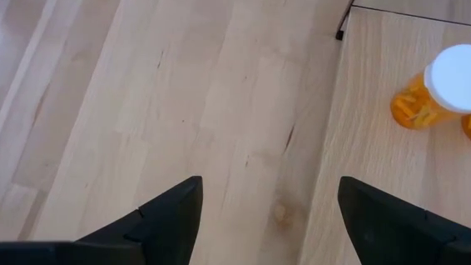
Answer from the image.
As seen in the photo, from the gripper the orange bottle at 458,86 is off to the right.
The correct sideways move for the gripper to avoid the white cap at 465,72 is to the left.
